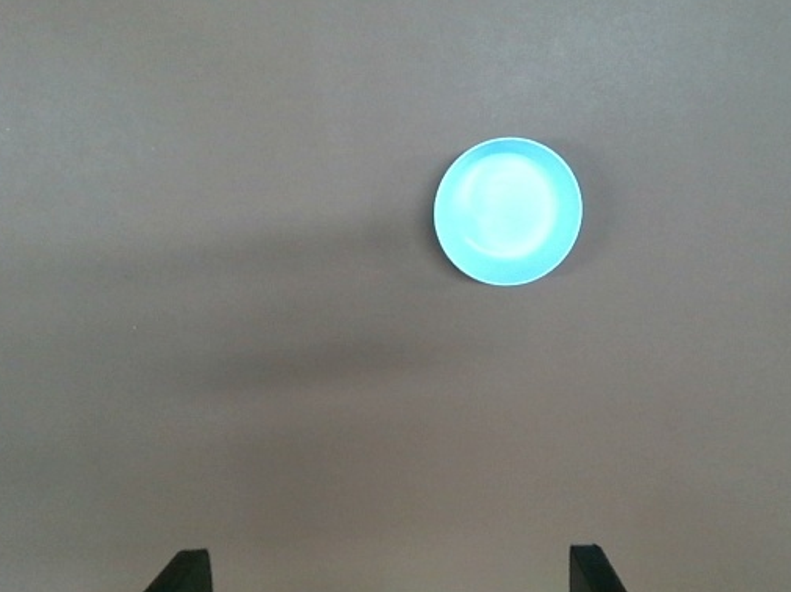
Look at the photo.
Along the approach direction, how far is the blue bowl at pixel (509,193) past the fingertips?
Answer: To be level with the blue bowl at pixel (509,193), the gripper must still advance 15.0 inches.
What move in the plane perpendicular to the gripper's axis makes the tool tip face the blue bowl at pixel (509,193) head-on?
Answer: The gripper is lined up with the blue bowl at pixel (509,193) once it moves 3.2 inches to the right and 5.5 inches up.
